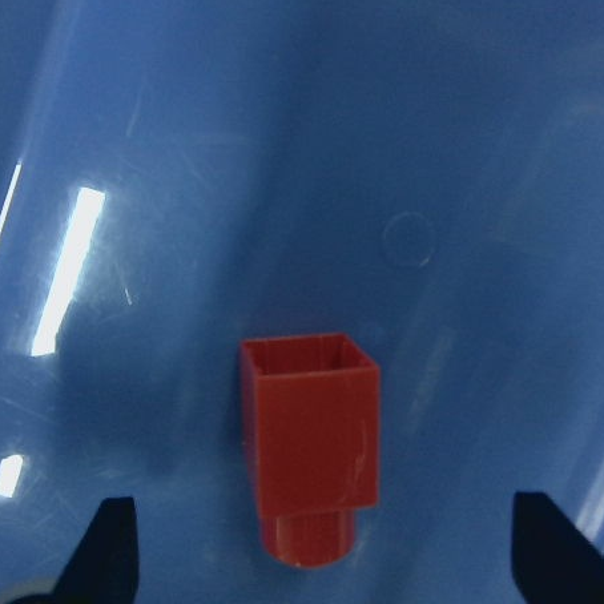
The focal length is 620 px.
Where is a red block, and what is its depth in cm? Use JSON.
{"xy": [313, 438], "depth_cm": 15.2}
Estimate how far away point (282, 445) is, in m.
0.151
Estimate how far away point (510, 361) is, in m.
0.189
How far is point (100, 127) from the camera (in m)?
0.157
